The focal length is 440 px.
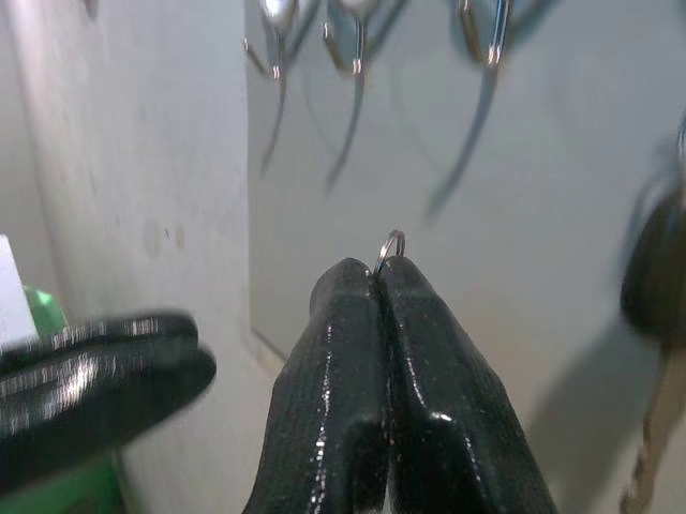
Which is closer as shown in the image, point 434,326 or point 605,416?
point 434,326

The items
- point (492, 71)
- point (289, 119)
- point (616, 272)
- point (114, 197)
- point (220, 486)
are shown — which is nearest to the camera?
point (616, 272)

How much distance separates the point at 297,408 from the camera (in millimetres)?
59

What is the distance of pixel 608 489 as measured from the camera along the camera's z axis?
0.349 feet

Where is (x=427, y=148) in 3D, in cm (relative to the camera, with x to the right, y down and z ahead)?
(2.8, -3.5, 14.4)

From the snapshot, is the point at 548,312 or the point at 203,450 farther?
the point at 203,450

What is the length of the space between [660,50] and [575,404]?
85 millimetres

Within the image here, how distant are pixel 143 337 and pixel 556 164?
122mm

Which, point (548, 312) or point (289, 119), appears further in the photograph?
point (289, 119)

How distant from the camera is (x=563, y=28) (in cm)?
10.9

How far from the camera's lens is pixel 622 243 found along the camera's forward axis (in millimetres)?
100

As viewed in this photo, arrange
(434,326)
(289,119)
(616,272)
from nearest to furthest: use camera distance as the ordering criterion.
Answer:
1. (434,326)
2. (616,272)
3. (289,119)

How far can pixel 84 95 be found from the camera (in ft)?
2.040

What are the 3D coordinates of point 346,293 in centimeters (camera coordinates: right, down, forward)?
(0.1, 0.7, 7.8)

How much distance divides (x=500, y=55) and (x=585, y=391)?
93mm

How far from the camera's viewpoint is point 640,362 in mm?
98

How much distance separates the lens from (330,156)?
0.622 ft

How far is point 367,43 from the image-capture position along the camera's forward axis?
0.534 ft

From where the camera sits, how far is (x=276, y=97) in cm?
22.2

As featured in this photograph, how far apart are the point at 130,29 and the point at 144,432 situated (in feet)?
1.347

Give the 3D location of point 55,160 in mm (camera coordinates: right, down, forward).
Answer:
(-623, -200, 935)

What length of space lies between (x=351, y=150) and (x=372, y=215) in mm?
29

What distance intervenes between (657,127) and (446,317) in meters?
0.066
